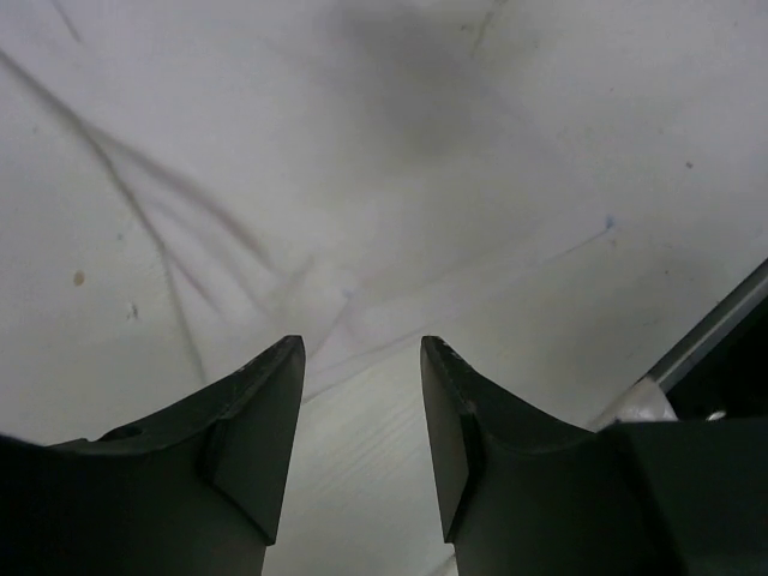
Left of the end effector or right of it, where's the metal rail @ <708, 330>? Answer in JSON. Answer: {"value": "right"}
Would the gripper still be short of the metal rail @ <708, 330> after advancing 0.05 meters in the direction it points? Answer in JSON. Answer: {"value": true}
